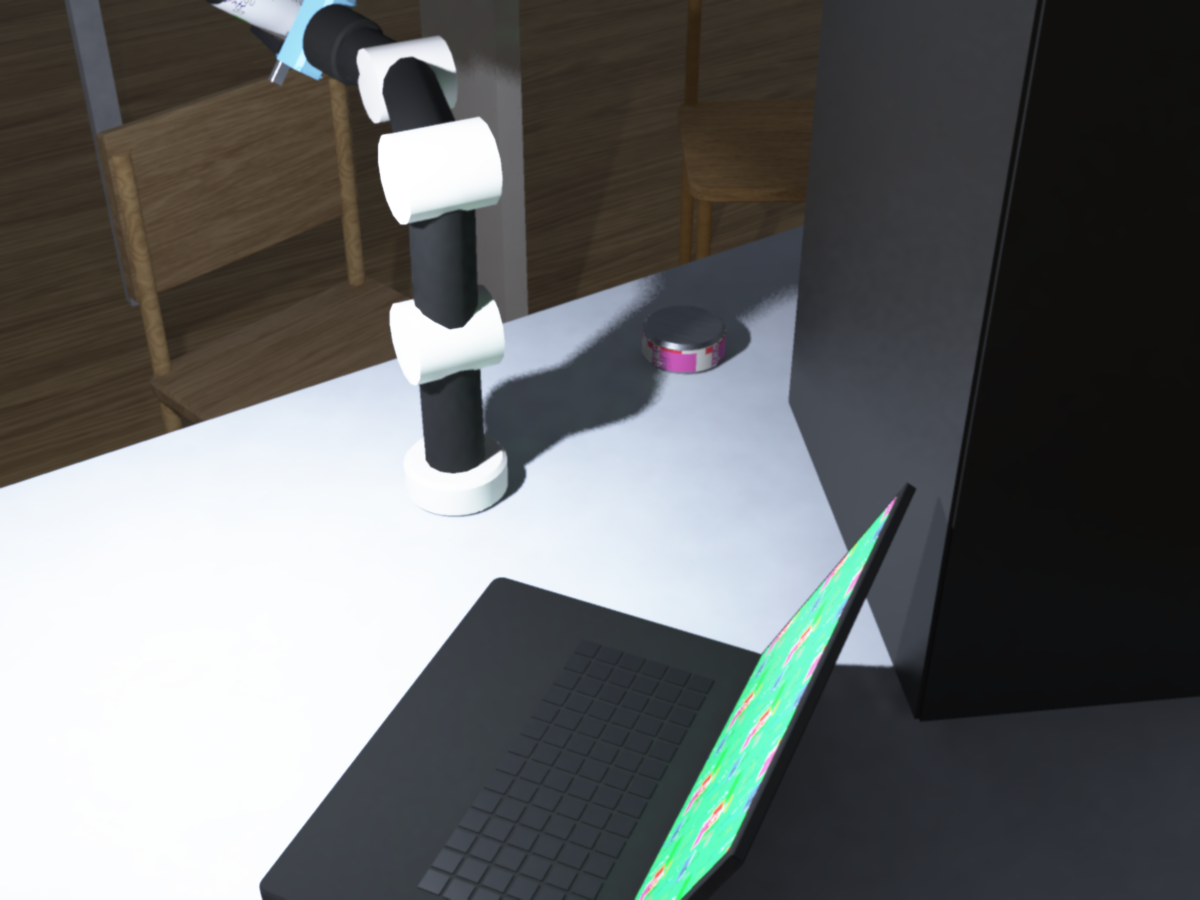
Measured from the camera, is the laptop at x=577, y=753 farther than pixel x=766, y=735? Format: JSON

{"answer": true}

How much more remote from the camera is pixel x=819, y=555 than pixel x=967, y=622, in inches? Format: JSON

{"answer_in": 8.4}

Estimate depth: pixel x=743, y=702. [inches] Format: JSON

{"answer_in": 44.1}

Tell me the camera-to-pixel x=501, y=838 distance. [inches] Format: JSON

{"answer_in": 41.5}

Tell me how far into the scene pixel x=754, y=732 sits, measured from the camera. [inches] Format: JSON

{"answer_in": 38.6}

